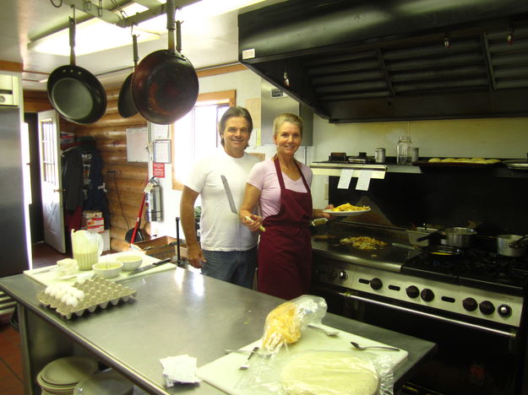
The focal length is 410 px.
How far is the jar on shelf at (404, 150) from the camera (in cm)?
280.3
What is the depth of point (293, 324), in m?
1.271
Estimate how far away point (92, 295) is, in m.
1.579
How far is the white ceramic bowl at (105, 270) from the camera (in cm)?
190.0
